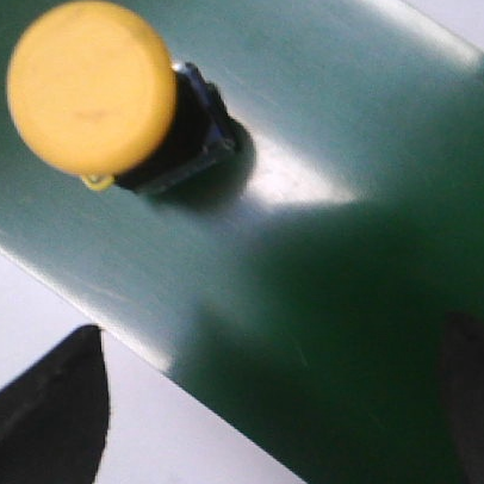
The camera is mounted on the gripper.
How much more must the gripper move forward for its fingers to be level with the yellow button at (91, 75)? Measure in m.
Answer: ~0.007 meters
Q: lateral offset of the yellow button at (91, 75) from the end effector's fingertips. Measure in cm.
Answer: left: 3.4 centimeters
